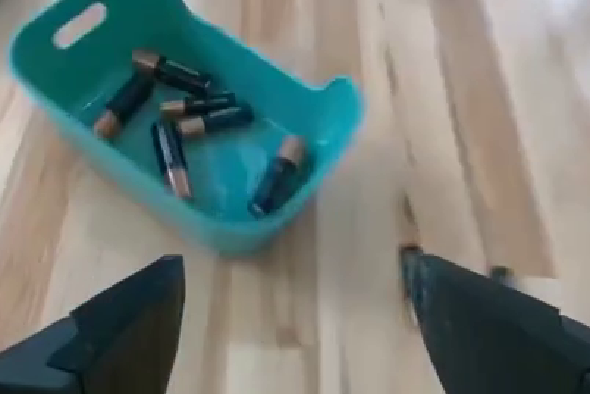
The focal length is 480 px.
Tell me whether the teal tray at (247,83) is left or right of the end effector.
My answer: left.
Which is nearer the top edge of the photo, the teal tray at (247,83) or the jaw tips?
The teal tray at (247,83) is closer to the top edge than the jaw tips.
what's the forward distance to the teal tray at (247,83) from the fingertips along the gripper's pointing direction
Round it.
18 centimeters ahead.
